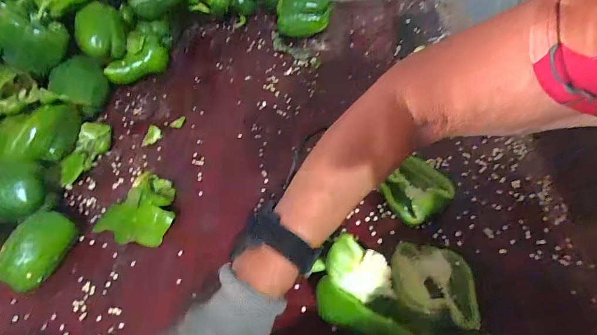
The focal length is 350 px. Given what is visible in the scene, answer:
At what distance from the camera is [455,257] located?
353 mm

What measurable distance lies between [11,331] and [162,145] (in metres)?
0.267

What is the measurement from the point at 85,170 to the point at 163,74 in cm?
20.1

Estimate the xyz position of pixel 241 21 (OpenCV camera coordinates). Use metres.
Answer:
(-0.110, -0.284, 0.682)

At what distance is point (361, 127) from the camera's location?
0.284 metres

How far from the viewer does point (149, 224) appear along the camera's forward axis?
40.4 cm

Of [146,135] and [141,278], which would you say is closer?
[141,278]

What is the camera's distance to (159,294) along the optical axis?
0.373m

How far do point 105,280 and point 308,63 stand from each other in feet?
1.446

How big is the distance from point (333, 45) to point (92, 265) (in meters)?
0.525

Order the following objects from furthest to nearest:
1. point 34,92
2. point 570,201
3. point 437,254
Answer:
1. point 34,92
2. point 570,201
3. point 437,254

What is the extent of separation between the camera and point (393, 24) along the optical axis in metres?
0.588

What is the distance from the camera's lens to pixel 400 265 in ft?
1.067

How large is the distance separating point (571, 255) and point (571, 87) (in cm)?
22.9

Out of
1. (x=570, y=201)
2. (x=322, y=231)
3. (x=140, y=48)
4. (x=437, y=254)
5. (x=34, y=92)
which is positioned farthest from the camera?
(x=140, y=48)

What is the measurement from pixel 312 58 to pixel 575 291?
0.480 m

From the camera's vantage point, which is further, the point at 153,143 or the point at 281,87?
the point at 281,87

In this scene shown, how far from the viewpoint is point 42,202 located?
42.3 centimetres

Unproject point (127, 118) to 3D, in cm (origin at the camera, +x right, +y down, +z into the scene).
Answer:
(-27.1, -7.8, 55.3)

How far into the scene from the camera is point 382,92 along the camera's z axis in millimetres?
290

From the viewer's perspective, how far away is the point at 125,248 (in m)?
0.404

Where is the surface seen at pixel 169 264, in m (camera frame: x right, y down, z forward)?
(-0.144, 0.109, 0.392)
